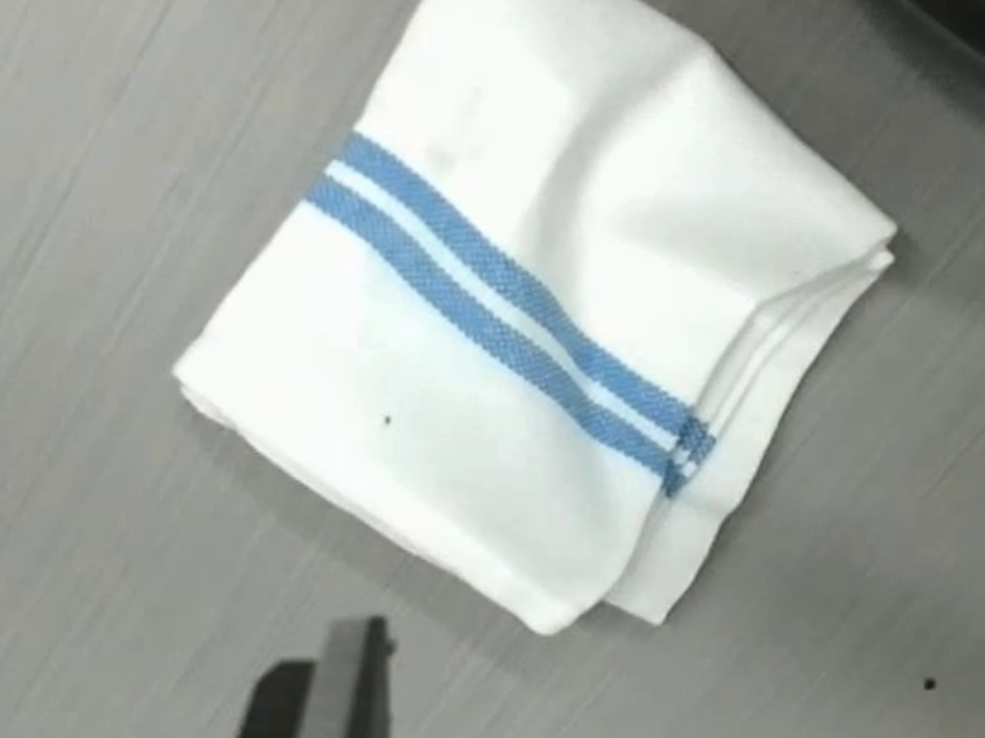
the white towel width across: 0.153 m.
camera depth of the white towel: 0.389 m.
